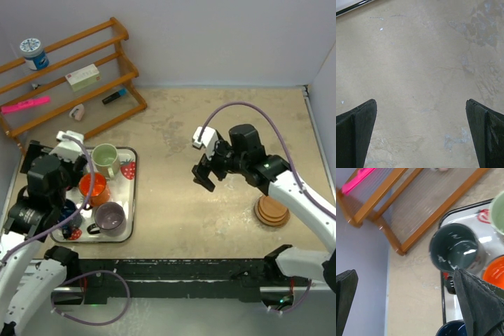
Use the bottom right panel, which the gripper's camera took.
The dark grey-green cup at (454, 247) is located 23.5 cm from the end effector's fingertips.
